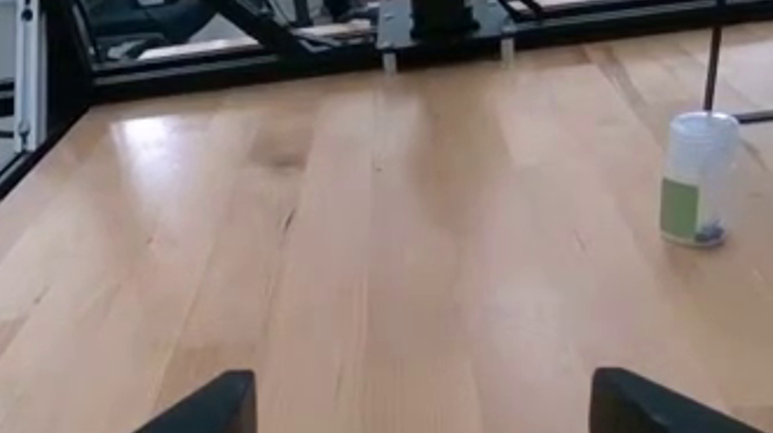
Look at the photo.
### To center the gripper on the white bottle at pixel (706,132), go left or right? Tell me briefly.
Hmm, right.

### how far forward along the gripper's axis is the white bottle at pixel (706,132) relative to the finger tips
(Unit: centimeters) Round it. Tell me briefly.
Approximately 27 cm.

